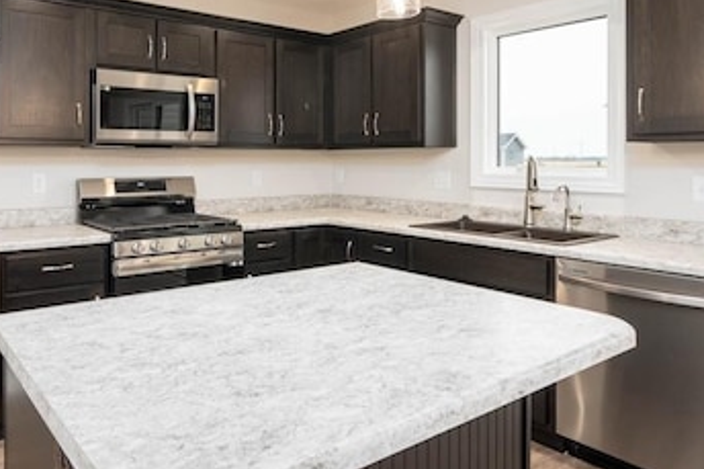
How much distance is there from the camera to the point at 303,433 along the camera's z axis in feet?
2.89

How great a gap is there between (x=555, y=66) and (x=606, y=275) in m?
1.40

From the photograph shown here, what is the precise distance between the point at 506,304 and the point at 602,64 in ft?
7.08

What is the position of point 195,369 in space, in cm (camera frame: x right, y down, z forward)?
(-30, 26, 112)

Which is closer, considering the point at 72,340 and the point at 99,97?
the point at 72,340

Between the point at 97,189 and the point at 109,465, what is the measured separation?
298 centimetres

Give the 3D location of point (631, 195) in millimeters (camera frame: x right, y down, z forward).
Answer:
(1354, -210, 3242)

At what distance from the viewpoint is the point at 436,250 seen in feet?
10.8

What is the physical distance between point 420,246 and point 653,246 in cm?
106

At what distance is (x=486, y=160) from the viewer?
12.7 ft

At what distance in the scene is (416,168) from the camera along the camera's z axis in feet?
13.8

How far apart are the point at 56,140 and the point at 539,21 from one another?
279cm

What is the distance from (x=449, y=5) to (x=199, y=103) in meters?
1.75

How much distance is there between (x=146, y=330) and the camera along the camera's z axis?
1337 millimetres

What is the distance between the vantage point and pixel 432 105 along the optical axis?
3832mm

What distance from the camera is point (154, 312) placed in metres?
1.49

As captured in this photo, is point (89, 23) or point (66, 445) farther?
point (89, 23)

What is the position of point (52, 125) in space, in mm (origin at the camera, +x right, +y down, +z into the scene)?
(-1622, -585, 2941)

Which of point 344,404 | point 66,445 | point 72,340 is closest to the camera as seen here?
point 66,445

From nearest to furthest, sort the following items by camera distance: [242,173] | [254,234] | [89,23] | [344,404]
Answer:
[344,404] → [89,23] → [254,234] → [242,173]

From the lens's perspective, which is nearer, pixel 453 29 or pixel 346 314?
pixel 346 314

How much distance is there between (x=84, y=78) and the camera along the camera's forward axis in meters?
3.03

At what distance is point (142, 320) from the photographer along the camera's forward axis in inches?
55.7
